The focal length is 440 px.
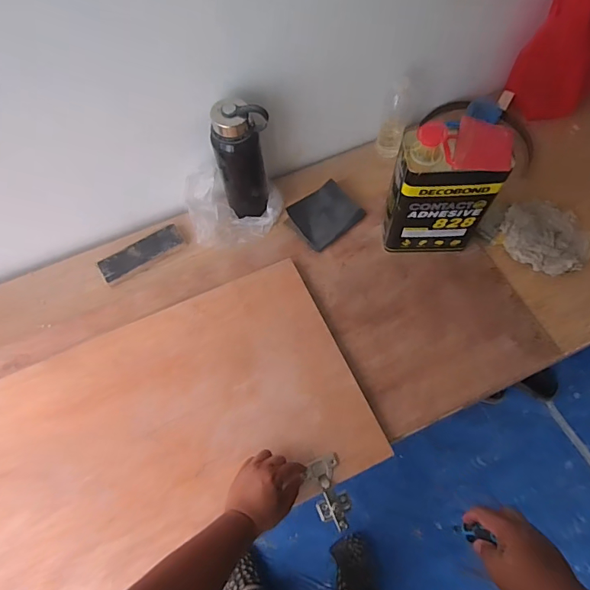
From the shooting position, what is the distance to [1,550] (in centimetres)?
68.5

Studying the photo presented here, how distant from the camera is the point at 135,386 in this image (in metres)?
0.772

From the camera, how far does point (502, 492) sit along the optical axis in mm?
1231

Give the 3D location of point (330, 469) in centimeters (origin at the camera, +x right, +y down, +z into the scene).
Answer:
(5.7, 27.9, 70.0)

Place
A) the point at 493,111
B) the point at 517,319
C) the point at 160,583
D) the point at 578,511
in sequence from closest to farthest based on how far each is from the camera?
the point at 160,583, the point at 517,319, the point at 493,111, the point at 578,511

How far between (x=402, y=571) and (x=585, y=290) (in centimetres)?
90.0

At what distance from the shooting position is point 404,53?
838 mm

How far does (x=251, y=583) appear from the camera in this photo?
3.726 ft

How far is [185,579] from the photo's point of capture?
17.83 inches

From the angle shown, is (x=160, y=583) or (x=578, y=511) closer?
(x=160, y=583)

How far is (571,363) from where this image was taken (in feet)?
4.494

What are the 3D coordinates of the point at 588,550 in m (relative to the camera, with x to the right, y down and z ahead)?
(0.787, 0.684, 1.170)

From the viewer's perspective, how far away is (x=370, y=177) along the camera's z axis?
100.2 cm

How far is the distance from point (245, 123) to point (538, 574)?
72.3cm

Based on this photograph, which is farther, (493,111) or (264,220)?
(493,111)

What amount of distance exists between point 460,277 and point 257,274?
15.57 inches

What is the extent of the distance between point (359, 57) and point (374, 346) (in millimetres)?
545

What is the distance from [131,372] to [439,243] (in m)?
0.619

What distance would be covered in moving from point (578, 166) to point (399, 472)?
92.6cm

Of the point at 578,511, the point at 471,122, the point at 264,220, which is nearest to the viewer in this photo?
the point at 471,122

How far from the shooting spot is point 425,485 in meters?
1.259

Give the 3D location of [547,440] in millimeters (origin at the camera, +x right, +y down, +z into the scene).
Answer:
(749, 432, 1298)

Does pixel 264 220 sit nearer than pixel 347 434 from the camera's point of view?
No
